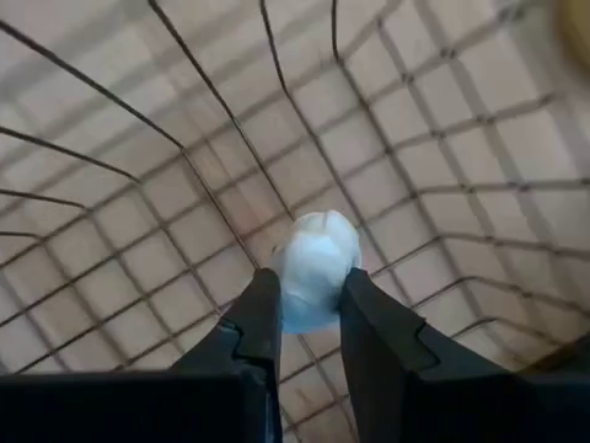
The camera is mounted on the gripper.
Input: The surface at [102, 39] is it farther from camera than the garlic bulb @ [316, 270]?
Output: yes
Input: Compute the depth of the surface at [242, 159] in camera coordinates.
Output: 7.6 in
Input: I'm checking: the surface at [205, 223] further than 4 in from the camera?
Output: yes
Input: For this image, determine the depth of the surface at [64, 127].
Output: 7.4 in
